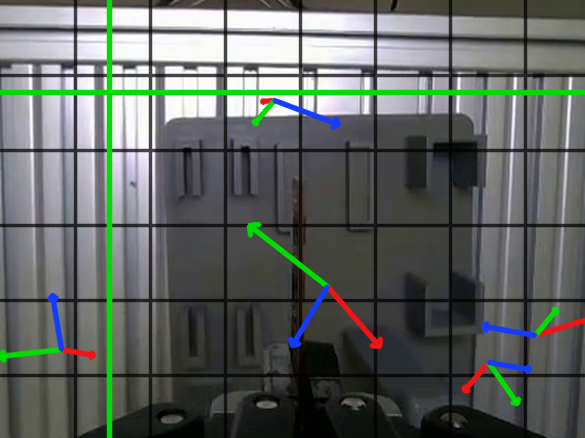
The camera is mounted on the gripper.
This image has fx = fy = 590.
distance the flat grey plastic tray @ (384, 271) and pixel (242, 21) Somewhere around 19.1 cm.
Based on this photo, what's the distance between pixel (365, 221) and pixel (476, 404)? Approximately 16.1 cm.
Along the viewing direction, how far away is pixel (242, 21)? Roughly 37.6 cm from the viewpoint.
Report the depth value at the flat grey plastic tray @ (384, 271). It's roughly 40.2 cm from the lens.
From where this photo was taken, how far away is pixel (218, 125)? 37.4 cm or so.
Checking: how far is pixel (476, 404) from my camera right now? Depth: 43.0 cm.
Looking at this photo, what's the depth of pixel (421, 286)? Around 38.0 cm.
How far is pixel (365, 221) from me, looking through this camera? Around 38.9 cm.
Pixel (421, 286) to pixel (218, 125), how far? That's roughly 16.6 cm.
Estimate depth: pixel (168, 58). Looks like 37.4 cm.
